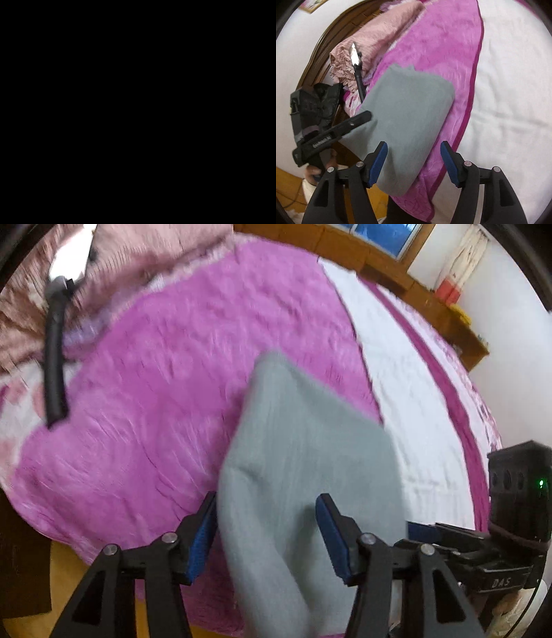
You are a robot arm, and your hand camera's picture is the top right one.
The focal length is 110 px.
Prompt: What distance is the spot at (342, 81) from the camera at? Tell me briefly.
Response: 23.1 in.

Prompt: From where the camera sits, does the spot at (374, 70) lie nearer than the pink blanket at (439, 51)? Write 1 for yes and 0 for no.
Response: 0

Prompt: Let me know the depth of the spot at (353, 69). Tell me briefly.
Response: Estimated at 17.3 in.

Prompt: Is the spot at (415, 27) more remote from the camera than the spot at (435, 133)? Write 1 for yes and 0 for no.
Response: 1

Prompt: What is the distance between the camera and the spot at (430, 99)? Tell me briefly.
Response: Depth: 5.7 in.

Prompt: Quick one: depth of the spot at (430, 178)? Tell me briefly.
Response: 4.9 in.

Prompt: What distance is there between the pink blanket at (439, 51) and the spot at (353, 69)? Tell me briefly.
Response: Just about 17.2 in.

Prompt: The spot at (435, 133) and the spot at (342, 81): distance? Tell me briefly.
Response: Roughly 29.2 in.

